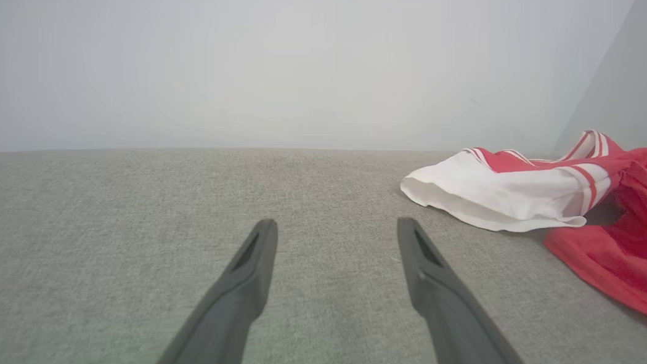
(1) Could you estimate how far the pale wall at (256, 55) is from the camera? Round it.
Solution: In this image, the depth of the pale wall at (256, 55) is roughly 43cm.
(2) What depth does the camera see the point at (114, 7) at? Round it.
Solution: From the viewpoint of this photo, the point at (114, 7) is 37cm away.
(3) What depth would a depth sensor at the camera report for the point at (384, 13)? Round it.
Solution: From the lens, the point at (384, 13) is about 42cm away.
